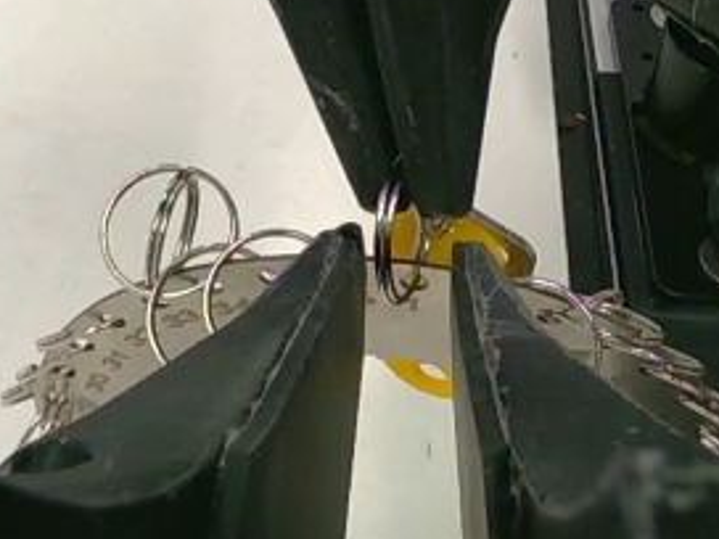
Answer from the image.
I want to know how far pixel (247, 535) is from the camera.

~7.2 cm.

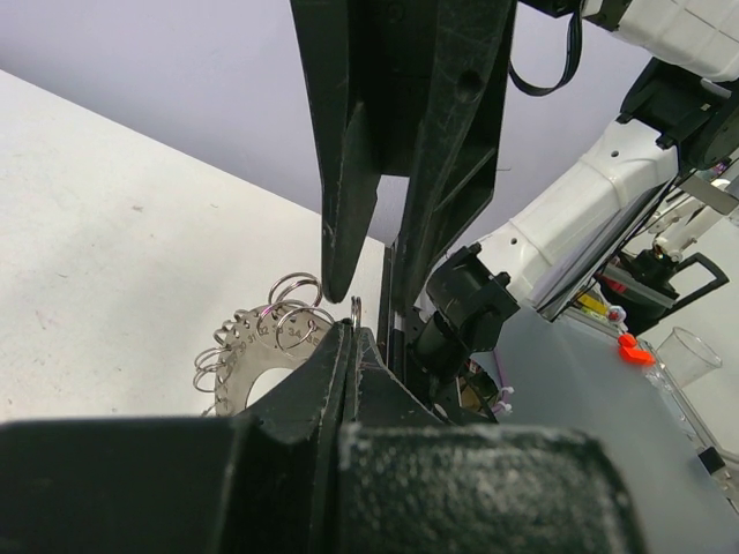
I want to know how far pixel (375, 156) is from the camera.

~19.2 cm.

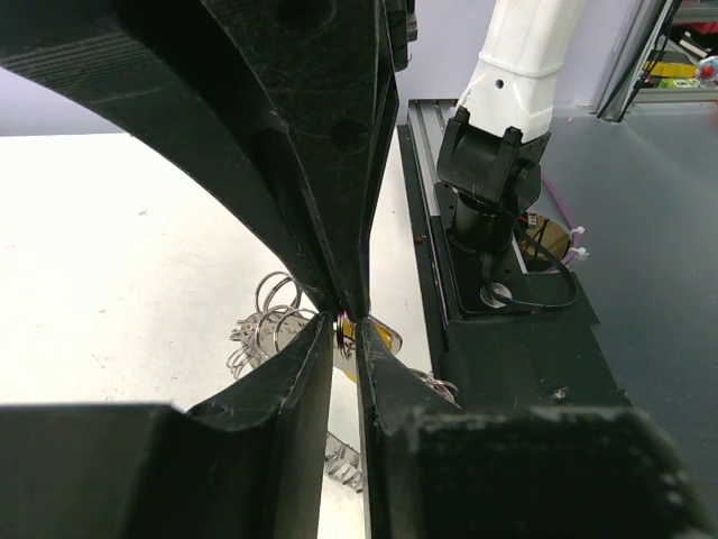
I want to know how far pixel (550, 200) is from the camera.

~53.1 cm.

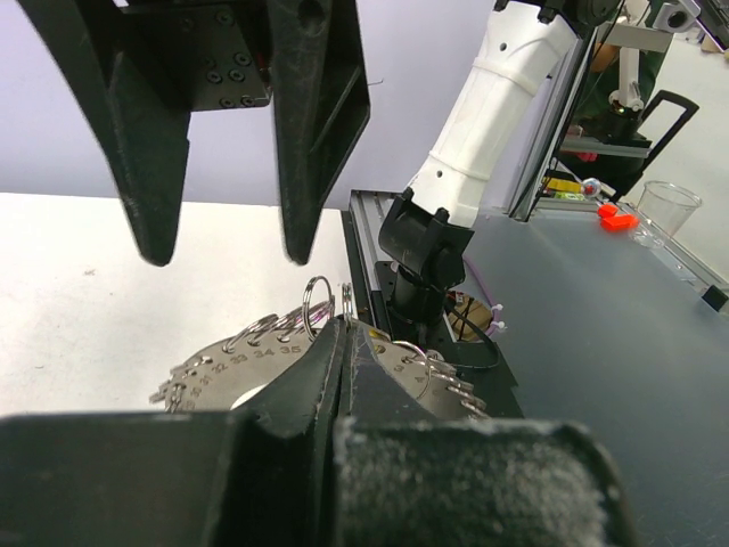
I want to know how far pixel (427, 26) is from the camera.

~62.6 cm.

